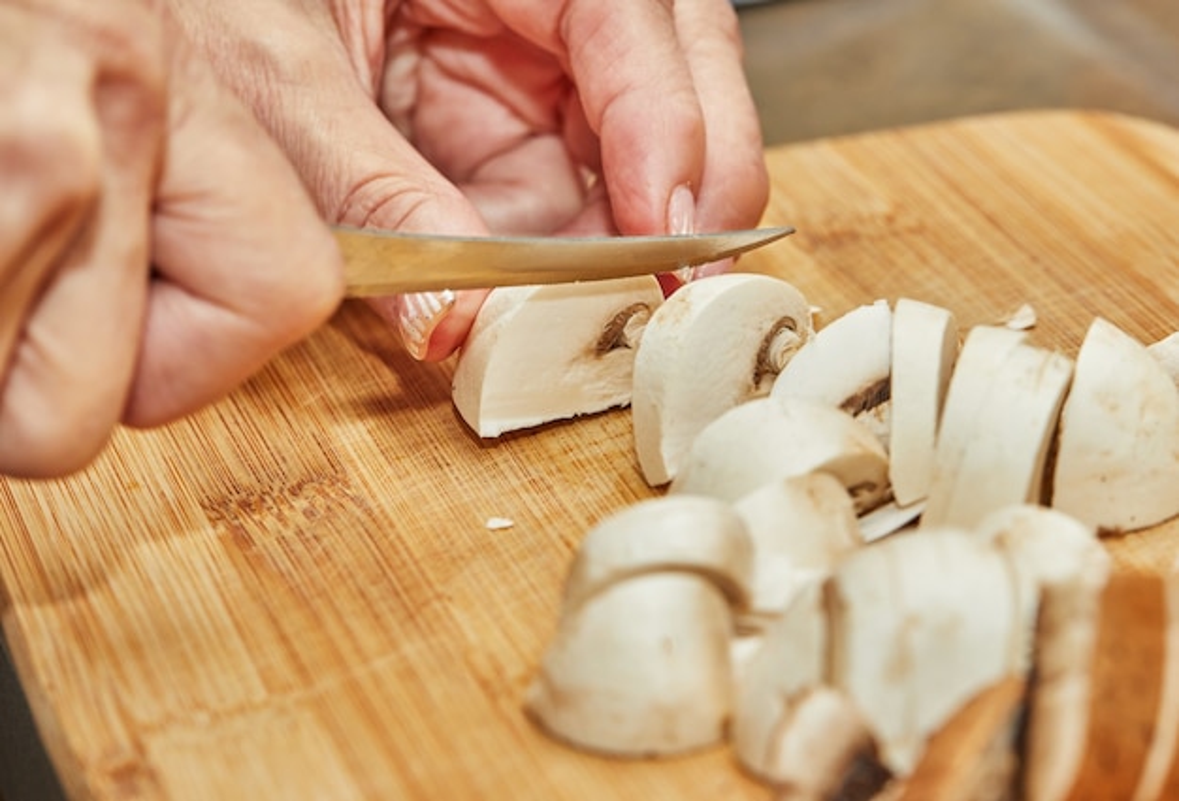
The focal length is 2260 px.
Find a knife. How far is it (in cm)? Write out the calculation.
Location: (522, 257)
Edges: (345, 264), (793, 230)
Span in the image = √((793 - 345)² + (264 - 230)²) = 449 px
Real span ≈ 9.0 cm
Depth = focal length · real span / span in the image = 2260 · 9.0 / 449 = 45.3 cm
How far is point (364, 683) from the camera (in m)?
0.419
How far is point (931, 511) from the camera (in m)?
0.444
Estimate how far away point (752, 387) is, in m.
0.474
